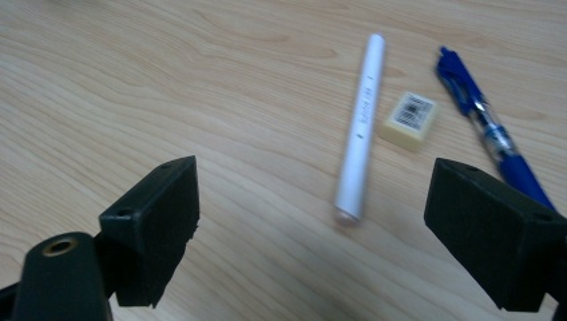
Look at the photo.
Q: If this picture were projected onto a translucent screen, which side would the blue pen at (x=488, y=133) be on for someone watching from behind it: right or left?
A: left
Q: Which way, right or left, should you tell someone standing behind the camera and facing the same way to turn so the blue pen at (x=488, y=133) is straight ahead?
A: right
